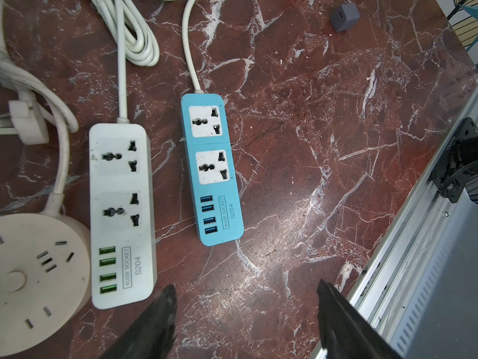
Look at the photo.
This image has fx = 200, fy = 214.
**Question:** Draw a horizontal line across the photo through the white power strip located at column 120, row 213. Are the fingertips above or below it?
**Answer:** Below

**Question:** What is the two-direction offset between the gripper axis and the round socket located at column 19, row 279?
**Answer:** Left by 18.3 cm, down by 5.3 cm

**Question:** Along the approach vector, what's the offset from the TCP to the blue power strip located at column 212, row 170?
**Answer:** 14.3 cm

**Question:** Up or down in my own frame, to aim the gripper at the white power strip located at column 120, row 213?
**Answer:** Down

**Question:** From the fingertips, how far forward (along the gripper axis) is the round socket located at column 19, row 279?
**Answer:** 4.8 cm

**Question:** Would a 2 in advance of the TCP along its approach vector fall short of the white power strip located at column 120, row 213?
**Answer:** Yep

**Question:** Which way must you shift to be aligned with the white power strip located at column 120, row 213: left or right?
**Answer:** Left

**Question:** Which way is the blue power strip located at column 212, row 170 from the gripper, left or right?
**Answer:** Left

